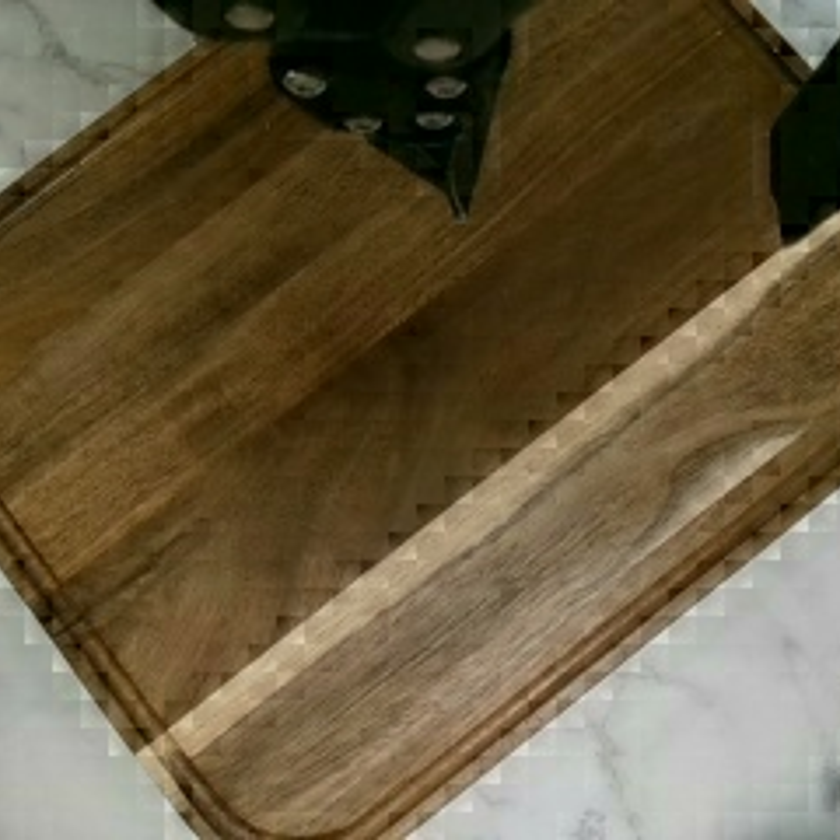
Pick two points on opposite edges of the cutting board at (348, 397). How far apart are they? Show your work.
Real span ≈ 39.0 cm
Edges: (50, 632), (787, 53)
Apparent span = √((787 − 50)² + (632 − 53)²) = 937 px
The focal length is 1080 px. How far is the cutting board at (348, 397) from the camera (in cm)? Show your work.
Distance from the camera = focal length × real span ÷ apparent span = 1080 × 39.0 ÷ 937 = 45.0 cm
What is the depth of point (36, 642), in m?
0.448
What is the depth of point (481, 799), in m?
0.434
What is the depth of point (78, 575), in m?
0.439
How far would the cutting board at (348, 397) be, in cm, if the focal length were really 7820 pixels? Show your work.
Distance from the camera = focal length × real span ÷ apparent span = 7820 × 39.0 ÷ 937 = 325.5 cm
